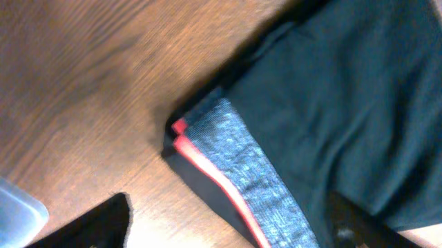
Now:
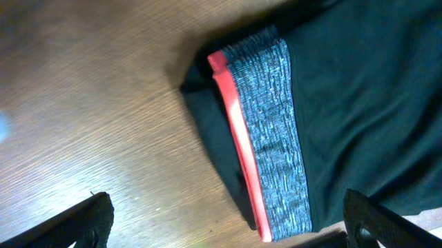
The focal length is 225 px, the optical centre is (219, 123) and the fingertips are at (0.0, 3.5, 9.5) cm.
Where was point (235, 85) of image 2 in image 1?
[194, 146]
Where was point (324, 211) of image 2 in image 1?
[332, 237]
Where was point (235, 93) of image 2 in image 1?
[198, 152]
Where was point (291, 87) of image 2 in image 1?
[250, 132]
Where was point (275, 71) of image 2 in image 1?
[228, 125]
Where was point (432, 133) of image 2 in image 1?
[412, 138]
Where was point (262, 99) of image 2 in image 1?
[226, 149]
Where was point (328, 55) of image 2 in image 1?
[274, 95]
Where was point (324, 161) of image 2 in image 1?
[312, 187]
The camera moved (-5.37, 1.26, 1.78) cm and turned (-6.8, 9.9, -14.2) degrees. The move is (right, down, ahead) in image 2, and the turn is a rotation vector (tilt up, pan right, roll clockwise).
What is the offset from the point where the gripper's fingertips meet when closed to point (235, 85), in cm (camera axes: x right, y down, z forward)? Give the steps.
Same point in image 1: (194, 146)
Lens distortion: small
With the camera's turn undone = (194, 146) rotated by (6.8, -9.9, 14.2) degrees = (152, 108)
Shift in x = 152 - 235 = -83 px
Pixels from centre = 152 - 219 = -67 px
Depth = (focal length * move right - pixels from centre * move ahead) / shift = (225 * (-5.37) - (-67) * 1.78) / (-83) = (-1208.25 - (-119.26)) / (-83) = -1088.99 / (-83) = 13.1 cm
Right of the camera = (x - centre x) * depth / focal length = (235 - 219) * 13.1 / 225 = 0.9 cm
Down from the camera = (y - centre y) * depth / focal length = (85 - 123) * 13.1 / 225 = -2.2 cm
Offset = (right, down, depth) - fingertips = (0.9, -2.2, 13.1) - (0.0, 3.5, 9.5) = (0.9, -5.7, 3.6) cm
Between the fingers? no
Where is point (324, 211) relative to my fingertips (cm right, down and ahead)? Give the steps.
Same point in image 1: (332, 237)
Lens distortion: small
With the camera's turn undone = (332, 237) rotated by (6.8, -9.9, 14.2) degrees = (258, 217)
Shift in x = 258 - 324 = -66 px
Pixels from centre = 258 - 219 = 39 px
Depth = (focal length * move right - pixels from centre * move ahead) / shift = (225 * (-5.37) - 39 * 1.78) / (-66) = (-1208.25 - 69.42) / (-66) = -1277.67 / (-66) = 19.4 cm
Right of the camera ~ 9.2 cm
Down from the camera ~ 7.7 cm
Offset = (right, down, depth) - fingertips = (9.2, 7.7, 19.4) - (0.0, 3.5, 9.5) = (9.2, 4.2, 9.9) cm
Between the fingers? no
